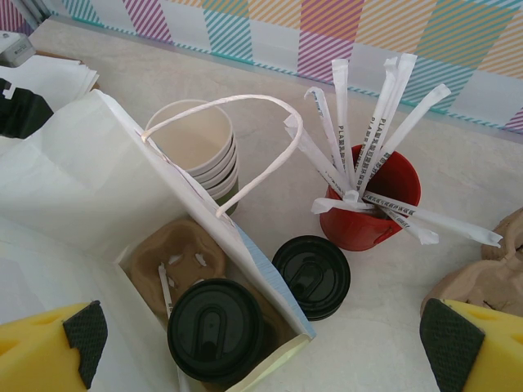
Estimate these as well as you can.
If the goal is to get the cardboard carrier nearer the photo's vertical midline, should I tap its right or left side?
Left
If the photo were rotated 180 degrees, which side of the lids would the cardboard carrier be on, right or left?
Right
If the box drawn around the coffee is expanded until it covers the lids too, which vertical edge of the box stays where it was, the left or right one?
Left
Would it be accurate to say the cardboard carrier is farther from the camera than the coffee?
Yes
